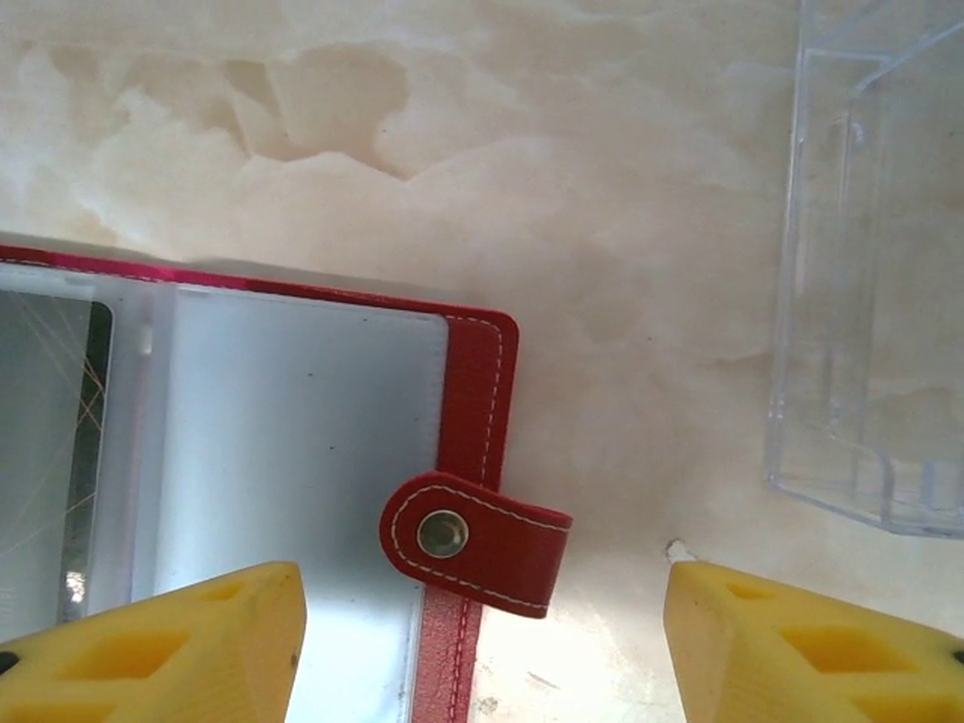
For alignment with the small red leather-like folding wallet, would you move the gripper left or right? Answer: left
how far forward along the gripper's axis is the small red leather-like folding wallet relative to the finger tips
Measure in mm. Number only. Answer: 42
